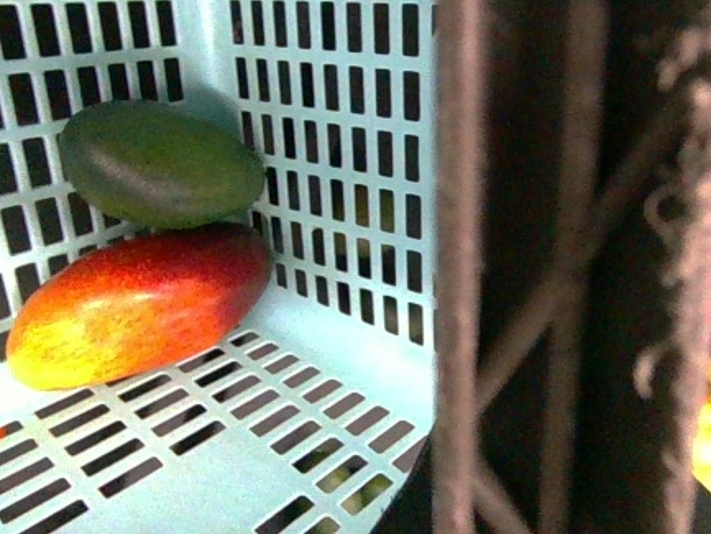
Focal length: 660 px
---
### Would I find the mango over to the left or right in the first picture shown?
Left

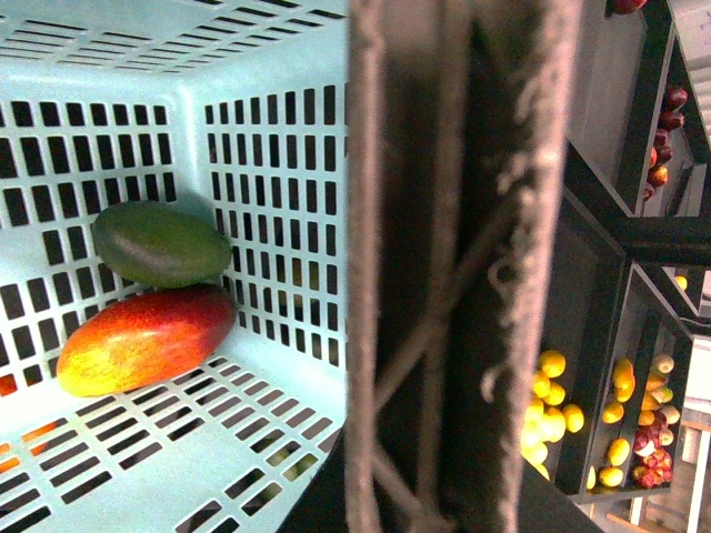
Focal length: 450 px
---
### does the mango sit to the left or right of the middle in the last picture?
Left

